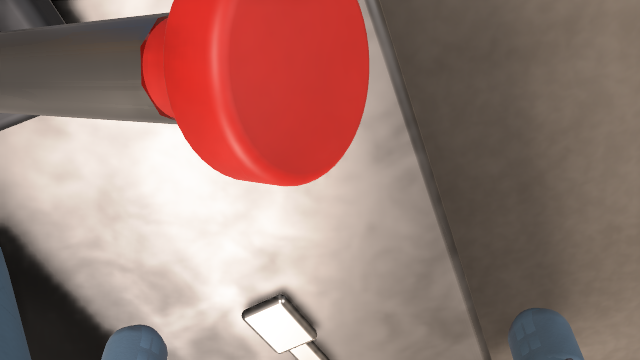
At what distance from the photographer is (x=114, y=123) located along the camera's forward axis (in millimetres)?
486

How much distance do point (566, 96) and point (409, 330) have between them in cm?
106.4

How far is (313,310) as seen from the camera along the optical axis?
2.105ft

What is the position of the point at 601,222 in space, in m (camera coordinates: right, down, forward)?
(0.861, 0.130, 1.785)

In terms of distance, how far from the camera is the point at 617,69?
147.3 cm

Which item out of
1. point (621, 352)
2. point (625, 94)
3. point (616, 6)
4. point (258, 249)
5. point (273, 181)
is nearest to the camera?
point (273, 181)

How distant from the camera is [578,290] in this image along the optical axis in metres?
1.965

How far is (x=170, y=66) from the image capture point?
141mm

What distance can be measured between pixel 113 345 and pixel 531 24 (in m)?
1.403

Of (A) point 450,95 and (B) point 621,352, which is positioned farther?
(B) point 621,352

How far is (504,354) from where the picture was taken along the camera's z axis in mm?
2146

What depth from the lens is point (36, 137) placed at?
0.488 metres

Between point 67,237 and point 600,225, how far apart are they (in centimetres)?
165.9

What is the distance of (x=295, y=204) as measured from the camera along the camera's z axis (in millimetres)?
551

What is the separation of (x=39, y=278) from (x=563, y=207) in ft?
5.020

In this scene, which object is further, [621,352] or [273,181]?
[621,352]

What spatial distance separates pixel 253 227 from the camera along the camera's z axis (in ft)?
1.851

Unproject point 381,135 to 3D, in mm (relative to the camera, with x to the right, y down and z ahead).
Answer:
(54, -39, 512)

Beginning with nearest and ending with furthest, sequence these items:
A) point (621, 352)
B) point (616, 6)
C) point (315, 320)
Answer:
point (315, 320) → point (616, 6) → point (621, 352)

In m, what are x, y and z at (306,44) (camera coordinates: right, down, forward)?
(-0.004, -0.036, 0.155)

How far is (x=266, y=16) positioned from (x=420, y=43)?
1.305 meters

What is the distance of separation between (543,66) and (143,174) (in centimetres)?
120.7

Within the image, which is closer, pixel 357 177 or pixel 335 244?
pixel 357 177
